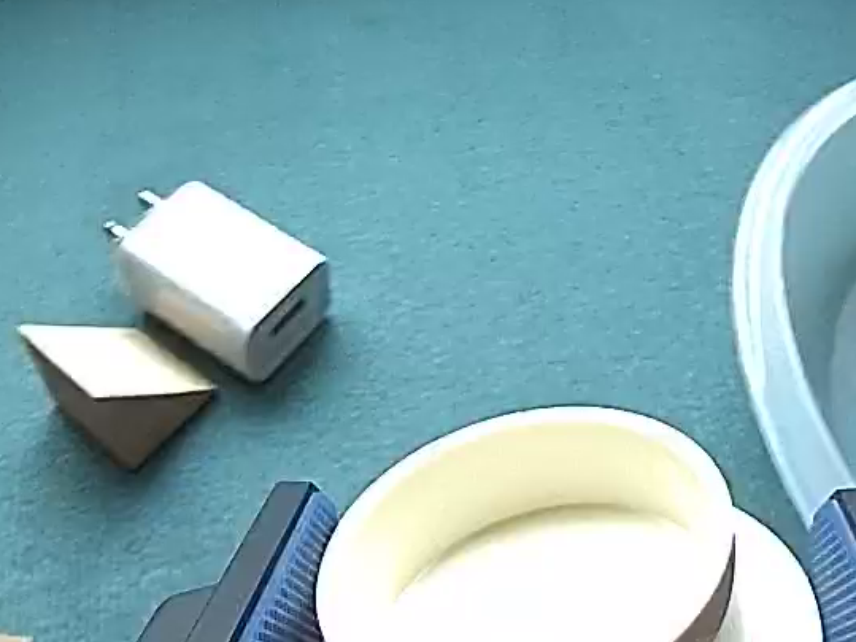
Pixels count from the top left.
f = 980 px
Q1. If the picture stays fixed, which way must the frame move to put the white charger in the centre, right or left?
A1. left

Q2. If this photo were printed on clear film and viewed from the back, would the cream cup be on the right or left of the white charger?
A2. left

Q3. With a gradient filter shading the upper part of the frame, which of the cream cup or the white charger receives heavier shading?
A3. the white charger

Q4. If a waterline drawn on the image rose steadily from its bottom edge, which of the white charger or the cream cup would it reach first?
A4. the cream cup

